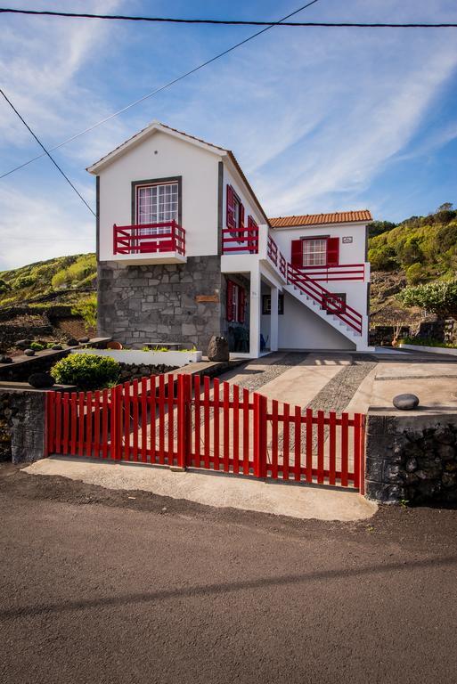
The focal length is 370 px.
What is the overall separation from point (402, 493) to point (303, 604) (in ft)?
6.45

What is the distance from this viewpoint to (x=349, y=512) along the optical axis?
3.89m

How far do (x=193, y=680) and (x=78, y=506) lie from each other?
8.39ft

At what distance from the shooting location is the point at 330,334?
65.5 feet

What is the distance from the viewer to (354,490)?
14.4ft

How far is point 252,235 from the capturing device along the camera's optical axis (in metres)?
17.7

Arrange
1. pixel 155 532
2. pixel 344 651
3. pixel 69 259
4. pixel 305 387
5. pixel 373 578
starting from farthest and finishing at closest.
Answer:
pixel 69 259
pixel 305 387
pixel 155 532
pixel 373 578
pixel 344 651

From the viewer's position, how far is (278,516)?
3855 millimetres

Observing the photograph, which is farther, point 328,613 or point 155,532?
point 155,532

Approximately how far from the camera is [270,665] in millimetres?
2127

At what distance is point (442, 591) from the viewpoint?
2.72m

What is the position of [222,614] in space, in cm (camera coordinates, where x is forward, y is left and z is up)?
(251, 4, -183)

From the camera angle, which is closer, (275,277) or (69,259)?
(275,277)

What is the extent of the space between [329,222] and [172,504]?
1934 cm

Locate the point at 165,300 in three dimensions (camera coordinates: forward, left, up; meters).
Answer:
(14.15, 2.39, 1.56)

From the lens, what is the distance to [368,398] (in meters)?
7.81

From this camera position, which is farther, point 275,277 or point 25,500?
point 275,277

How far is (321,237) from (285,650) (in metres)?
20.7

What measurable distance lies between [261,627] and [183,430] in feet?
9.35

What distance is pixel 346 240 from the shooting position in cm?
2052

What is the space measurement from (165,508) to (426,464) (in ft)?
9.36

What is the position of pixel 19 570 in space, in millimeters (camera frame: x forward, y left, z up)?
(3029, 1693, -1848)

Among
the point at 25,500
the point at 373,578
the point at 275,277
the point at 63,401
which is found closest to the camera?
the point at 373,578
